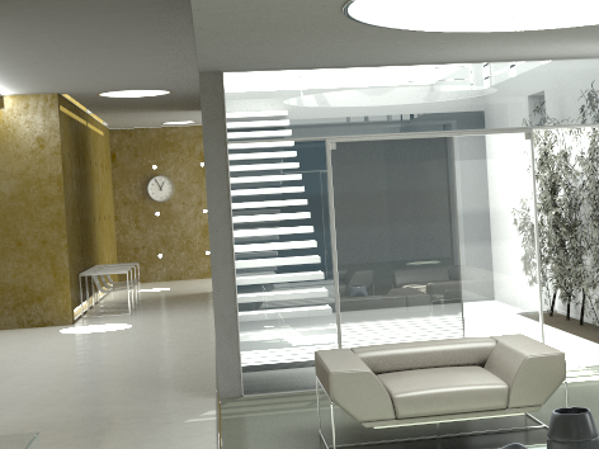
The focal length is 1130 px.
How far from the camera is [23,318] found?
1637 centimetres

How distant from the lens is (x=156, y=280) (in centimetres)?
2441

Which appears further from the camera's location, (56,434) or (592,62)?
(592,62)

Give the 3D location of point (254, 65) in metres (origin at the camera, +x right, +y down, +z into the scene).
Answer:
(-0.35, -1.27, 9.08)

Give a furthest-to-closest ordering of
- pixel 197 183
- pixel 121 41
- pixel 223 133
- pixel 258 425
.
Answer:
pixel 197 183, pixel 121 41, pixel 223 133, pixel 258 425

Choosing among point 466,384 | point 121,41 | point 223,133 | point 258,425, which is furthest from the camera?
point 121,41

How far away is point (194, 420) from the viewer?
8.57 m

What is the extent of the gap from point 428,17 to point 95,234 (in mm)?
13653

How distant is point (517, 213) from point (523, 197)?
0.50 ft

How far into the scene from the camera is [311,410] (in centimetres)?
861

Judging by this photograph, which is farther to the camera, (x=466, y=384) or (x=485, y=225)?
(x=485, y=225)

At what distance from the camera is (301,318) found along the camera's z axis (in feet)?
31.1

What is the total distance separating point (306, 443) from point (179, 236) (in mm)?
17192

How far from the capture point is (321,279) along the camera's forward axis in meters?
9.49

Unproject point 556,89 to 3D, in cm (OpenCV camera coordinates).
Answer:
(223, -118, 961)

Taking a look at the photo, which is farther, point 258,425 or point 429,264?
point 429,264

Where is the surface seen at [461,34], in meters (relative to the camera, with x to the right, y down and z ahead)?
(1.14, -1.34, 7.84)

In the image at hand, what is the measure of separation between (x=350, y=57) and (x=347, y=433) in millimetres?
2984

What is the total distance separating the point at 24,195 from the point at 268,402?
8.32 m

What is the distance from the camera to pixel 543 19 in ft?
25.1

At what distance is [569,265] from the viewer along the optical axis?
1117 cm

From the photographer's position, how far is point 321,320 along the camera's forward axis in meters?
9.50

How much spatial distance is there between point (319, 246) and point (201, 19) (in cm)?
321
